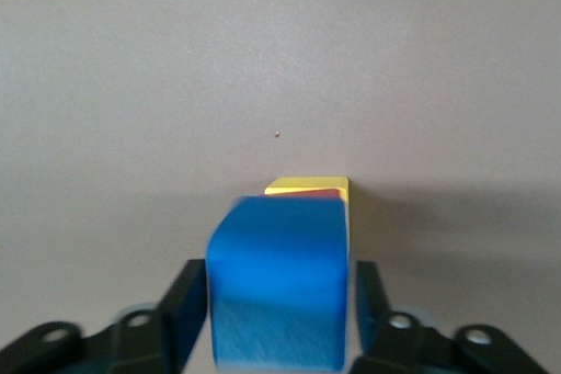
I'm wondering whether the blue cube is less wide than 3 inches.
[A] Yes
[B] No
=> A
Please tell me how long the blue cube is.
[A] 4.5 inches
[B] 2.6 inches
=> B
